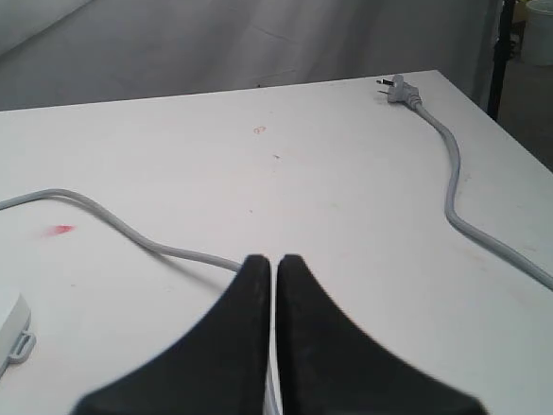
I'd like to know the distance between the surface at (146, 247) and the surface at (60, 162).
~7.8 in
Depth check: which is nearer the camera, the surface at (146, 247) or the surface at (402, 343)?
The surface at (402, 343)
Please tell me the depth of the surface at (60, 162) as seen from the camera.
~20.5 in
